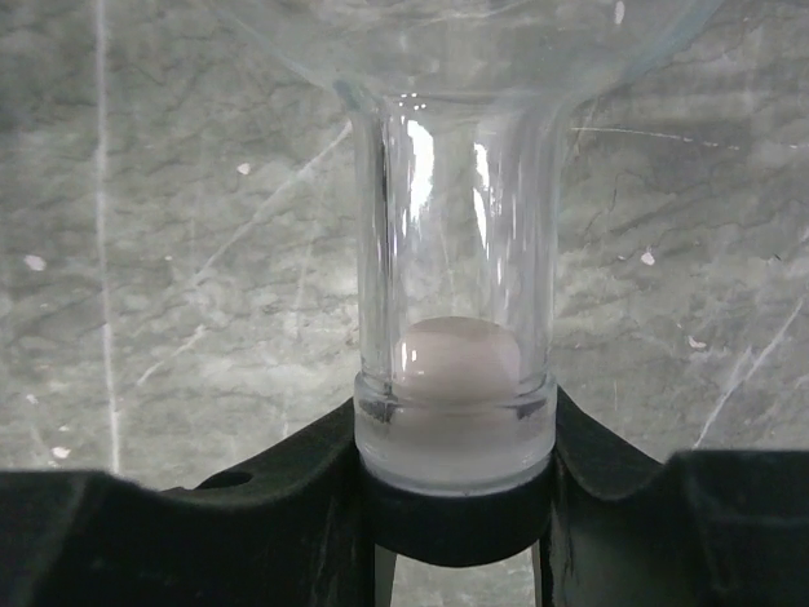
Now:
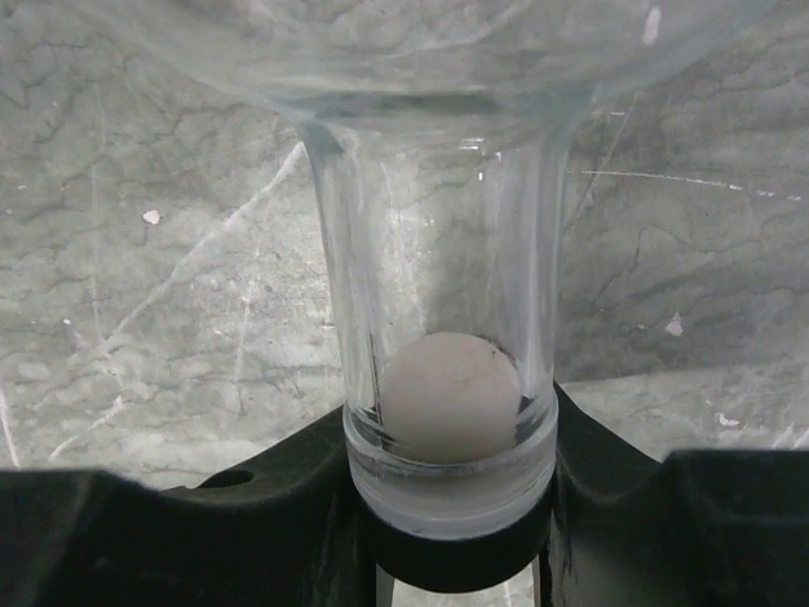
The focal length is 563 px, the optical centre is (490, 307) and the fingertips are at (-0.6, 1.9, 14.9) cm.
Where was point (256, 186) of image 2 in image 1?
[325, 143]
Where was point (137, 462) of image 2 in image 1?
[209, 386]
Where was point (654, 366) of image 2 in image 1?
[633, 292]
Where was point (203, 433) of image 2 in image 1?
[265, 358]
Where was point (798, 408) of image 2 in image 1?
[753, 331]
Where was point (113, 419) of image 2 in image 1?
[193, 345]
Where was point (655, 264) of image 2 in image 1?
[630, 203]
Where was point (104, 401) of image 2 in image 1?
[188, 329]
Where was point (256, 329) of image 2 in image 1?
[316, 263]
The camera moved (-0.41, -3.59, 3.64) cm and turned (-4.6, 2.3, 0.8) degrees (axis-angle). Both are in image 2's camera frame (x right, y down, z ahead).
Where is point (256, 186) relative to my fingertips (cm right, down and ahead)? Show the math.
In image 1: (325, 143)
Lens distortion: small
Corrected for the turn = (325, 143) rotated by (4.6, -2.3, -0.8) degrees = (293, 93)
Disparity in y = 93 - 186 = -93 px
Pixels from centre = 93 - 307 = -214 px
Depth = (focal length · move down - pixels from centre · move ahead) / disparity = (563 · (-3.59) - (-214) · 3.64) / (-93) = (-2021.17 - (-778.96)) / (-93) = -1242.21 / (-93) = 13.4 cm
Right of the camera = (x - centre x) · depth / focal length = (256 - 490) · 13.4 / 563 = -5.6 cm
Down from the camera = (y - centre y) · depth / focal length = (186 - 307) · 13.4 / 563 = -2.9 cm
Offset = (right, down, depth) - fingertips = (-5.6, -2.9, 13.4) - (-0.6, 1.9, 14.9) = (-5.0, -4.8, -1.5) cm
Is that point where the fingertips would close? no
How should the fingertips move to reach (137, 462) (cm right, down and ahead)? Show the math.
In image 1: (209, 386)
Lens distortion: small
Corrected for the turn = (209, 386) rotated by (4.6, -2.3, -0.8) degrees = (184, 346)
Disparity in y = 346 - 462 = -116 px
Pixels from centre = 346 - 307 = 39 px
Depth = (focal length · move down - pixels from centre · move ahead) / disparity = (563 · (-3.59) - 39 · 3.64) / (-116) = (-2021.17 - 141.96) / (-116) = -2163.13 / (-116) = 18.6 cm
Right of the camera ≈ -11.8 cm
Down from the camera ≈ 5.2 cm
Offset = (right, down, depth) - fingertips = (-11.8, 5.2, 18.6) - (-0.6, 1.9, 14.9) = (-11.2, 3.3, 3.7) cm
Is that point where the fingertips would close? no
